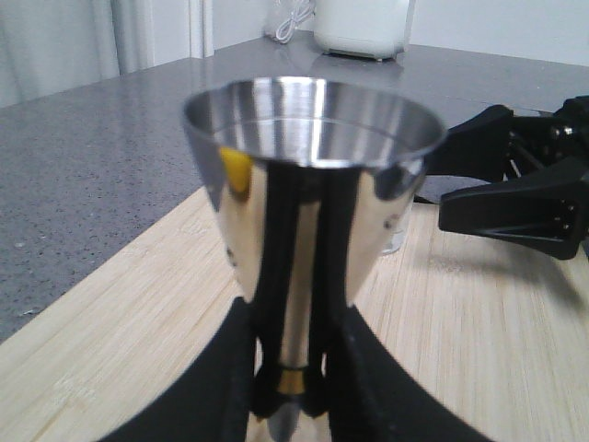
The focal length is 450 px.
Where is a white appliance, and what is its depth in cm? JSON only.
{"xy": [361, 28], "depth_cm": 94.1}
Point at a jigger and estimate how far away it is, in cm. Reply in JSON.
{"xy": [311, 165], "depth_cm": 6.4}
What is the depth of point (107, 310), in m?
0.227
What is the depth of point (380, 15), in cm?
92.1
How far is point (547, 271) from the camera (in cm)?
28.8
